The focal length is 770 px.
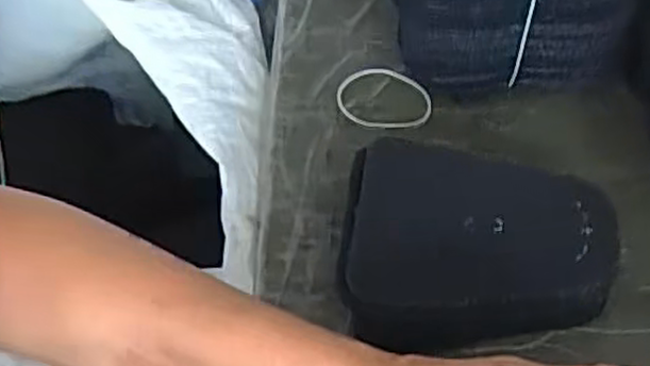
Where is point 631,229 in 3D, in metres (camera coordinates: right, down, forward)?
(0.193, 0.028, 0.459)

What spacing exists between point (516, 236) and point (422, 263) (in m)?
0.06

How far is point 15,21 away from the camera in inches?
31.43

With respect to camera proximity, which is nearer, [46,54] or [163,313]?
[163,313]

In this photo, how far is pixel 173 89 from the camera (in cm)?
52.9

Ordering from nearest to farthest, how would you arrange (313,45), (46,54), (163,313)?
(163,313) < (313,45) < (46,54)

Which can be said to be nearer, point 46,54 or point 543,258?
point 543,258

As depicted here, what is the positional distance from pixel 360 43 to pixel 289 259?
17.9 centimetres

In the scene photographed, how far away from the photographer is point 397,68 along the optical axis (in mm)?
542

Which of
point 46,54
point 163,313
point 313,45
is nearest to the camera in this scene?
point 163,313

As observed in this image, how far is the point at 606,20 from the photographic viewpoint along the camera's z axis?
448 millimetres

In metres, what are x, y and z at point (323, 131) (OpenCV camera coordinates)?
(0.002, -0.033, 0.519)

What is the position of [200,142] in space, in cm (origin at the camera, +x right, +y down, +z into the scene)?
(-7.5, -2.5, 51.2)

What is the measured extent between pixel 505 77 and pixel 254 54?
0.610 feet

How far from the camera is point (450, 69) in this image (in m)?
0.49

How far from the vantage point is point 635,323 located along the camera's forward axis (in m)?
0.42

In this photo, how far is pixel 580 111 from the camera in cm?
50.4

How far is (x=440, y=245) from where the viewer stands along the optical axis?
40.5 centimetres

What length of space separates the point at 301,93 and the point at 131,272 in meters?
0.21

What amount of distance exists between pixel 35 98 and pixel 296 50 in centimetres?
49.8

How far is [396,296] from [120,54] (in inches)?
24.26

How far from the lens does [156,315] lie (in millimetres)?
362
